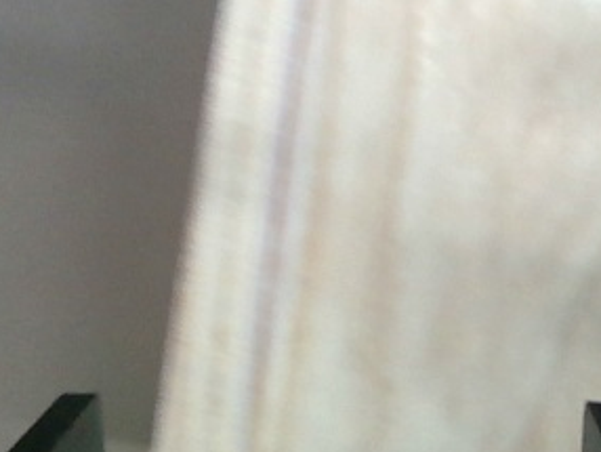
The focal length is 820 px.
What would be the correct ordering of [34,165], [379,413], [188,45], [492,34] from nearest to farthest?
[492,34] < [379,413] < [188,45] < [34,165]

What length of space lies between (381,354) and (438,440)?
0.05 metres

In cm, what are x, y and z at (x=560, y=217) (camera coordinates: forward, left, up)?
(30.5, -9.9, 0.3)

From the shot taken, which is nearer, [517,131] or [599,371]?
[517,131]

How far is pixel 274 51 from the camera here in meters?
0.30

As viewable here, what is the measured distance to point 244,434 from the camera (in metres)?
0.36

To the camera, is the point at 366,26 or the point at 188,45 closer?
the point at 366,26

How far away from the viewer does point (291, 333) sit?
1.121 ft

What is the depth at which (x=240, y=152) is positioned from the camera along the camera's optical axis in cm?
31.3

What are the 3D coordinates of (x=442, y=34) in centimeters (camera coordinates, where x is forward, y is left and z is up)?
(28.5, -5.1, 6.9)

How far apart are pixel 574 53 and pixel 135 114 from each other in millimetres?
330

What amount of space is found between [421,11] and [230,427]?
0.20 metres

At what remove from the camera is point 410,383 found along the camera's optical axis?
34.3 cm

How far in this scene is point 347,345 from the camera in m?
0.34

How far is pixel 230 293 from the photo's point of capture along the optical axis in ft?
1.11

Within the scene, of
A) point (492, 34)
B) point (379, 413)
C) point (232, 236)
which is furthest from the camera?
point (379, 413)

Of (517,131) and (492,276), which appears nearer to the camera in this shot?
(517,131)

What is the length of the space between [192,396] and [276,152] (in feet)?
0.38

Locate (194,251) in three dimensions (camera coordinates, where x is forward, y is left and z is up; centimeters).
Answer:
(33.2, 4.1, -0.9)

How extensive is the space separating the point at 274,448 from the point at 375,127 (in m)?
0.15

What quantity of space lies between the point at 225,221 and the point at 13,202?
0.30m

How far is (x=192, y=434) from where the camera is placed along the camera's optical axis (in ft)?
1.21

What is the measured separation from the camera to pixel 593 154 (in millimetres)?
293
